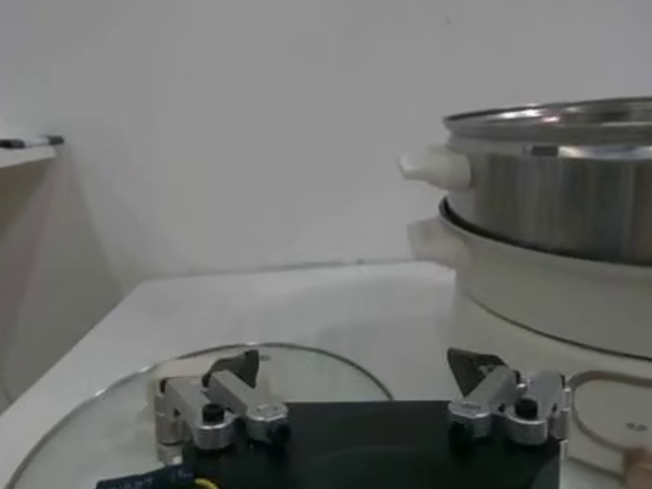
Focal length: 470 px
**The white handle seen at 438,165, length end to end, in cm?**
5

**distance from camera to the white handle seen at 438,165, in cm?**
33

